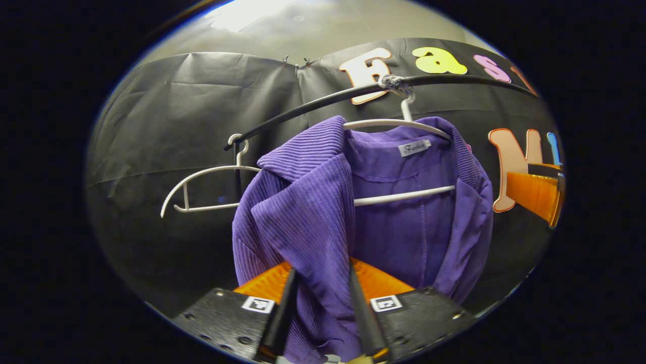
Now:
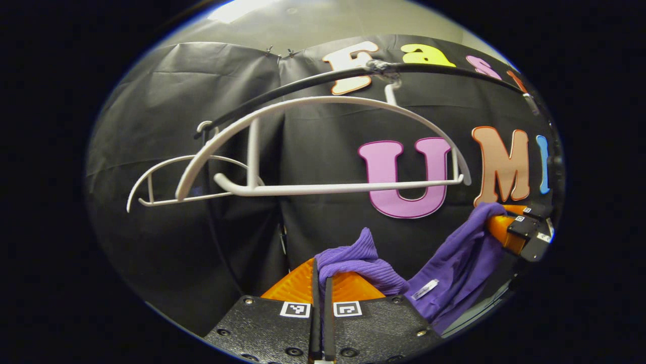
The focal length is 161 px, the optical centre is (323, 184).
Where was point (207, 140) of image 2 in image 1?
[237, 152]
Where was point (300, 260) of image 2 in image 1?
hidden
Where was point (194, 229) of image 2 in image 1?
[221, 233]
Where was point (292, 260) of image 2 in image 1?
hidden
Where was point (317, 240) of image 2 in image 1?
hidden
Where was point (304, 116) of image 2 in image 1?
hidden
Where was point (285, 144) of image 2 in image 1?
hidden
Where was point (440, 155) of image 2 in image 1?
hidden
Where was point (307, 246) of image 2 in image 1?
hidden
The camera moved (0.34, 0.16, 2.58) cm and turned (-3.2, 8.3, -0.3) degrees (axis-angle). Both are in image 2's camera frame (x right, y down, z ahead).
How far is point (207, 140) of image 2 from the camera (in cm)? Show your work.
Same point in image 1: (237, 152)
Lens distortion: too large to triangulate
Estimated depth ≈ 27.5 cm
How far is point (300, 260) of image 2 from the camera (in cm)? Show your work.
Same point in image 1: hidden, so can't triangulate
Estimated depth ≈ 59.6 cm
